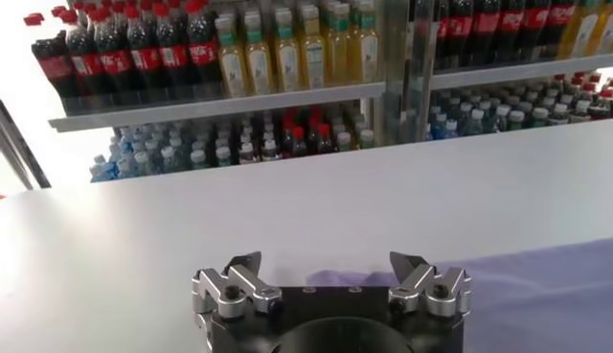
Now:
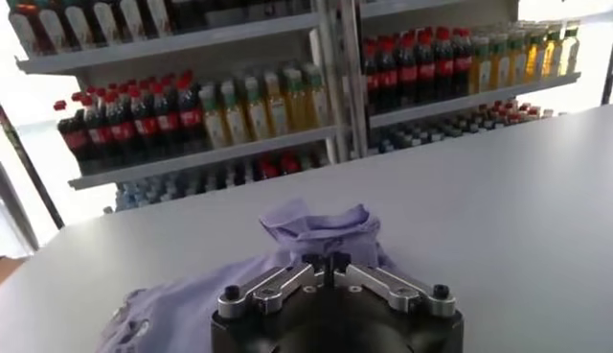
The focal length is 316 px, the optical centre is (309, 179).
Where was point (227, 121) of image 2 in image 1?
[249, 62]
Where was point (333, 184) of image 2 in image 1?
[424, 181]
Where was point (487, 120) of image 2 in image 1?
[564, 94]
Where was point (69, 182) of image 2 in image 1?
[50, 122]
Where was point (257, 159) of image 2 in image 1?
[280, 114]
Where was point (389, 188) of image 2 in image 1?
[528, 202]
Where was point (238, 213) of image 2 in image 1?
[270, 217]
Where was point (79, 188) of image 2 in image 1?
[62, 130]
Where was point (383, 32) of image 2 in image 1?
out of view
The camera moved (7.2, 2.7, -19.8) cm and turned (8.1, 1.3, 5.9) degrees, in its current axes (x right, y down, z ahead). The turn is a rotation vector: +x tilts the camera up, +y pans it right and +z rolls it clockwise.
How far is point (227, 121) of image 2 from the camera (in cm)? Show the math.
Match in image 1: (249, 62)
Lens distortion: small
Without the rotation = (249, 62) rotated by (-8.1, -1.3, -5.9) degrees = (235, 117)
Disparity in x = 235 - 227 = 8 px, too small to triangulate
Depth ≈ 105.3 cm
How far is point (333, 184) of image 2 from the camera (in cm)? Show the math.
Match in image 1: (424, 181)
Lens distortion: small
Without the rotation = (424, 181) rotated by (-8.1, -1.3, -5.9) degrees = (419, 214)
Disparity in x = 419 - 333 = 86 px
Pixels from centre = 419 - 309 = 110 px
Depth = (focal length * move right - pixels from centre * move ahead) / disparity = (316 * 7.2 - 110 * (-19.8)) / 86 = (2275.2 - (-2178)) / 86 = 4453.2 / 86 = 51.8 cm
